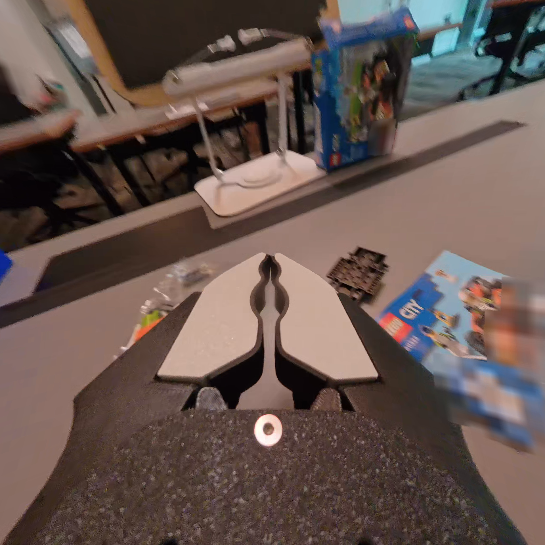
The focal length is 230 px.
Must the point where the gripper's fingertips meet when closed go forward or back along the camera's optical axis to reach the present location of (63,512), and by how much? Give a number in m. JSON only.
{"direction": "back", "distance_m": 0.106}

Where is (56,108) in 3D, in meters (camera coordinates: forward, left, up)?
(2.925, 2.769, 2.100)

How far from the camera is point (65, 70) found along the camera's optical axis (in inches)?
126.25

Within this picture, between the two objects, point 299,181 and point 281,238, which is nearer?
point 281,238

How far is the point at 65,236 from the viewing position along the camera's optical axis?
412mm

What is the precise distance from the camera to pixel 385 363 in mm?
68

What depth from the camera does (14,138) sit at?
3.564ft

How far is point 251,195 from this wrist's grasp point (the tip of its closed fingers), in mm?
284

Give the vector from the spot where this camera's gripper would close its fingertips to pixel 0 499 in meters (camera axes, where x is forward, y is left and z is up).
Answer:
(0.015, 0.188, -0.167)

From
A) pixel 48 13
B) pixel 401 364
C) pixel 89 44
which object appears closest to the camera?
pixel 401 364

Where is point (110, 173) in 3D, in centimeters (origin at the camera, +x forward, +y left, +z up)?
(294.3, 208.1, 128.1)

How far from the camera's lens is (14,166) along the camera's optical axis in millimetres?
1134

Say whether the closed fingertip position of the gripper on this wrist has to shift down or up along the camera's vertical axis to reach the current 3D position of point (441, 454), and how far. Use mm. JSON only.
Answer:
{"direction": "down", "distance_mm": 49}

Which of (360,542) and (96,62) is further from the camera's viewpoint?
(96,62)

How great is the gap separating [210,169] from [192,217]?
2.310 m

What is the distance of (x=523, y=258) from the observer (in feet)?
0.735

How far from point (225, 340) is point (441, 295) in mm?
219

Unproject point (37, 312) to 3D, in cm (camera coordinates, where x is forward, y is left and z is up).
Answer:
(28.5, 29.3, -5.0)

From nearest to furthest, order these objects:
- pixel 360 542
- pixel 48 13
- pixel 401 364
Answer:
pixel 360 542 → pixel 401 364 → pixel 48 13

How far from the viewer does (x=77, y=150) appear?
45.17 inches

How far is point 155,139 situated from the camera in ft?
4.365

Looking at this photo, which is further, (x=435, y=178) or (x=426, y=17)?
(x=426, y=17)

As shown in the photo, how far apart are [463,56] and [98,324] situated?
21.612 feet

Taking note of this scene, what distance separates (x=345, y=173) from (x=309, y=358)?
1.339 feet

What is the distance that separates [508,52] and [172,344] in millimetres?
3676

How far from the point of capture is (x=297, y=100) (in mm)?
1274

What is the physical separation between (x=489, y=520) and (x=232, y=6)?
1.519 ft
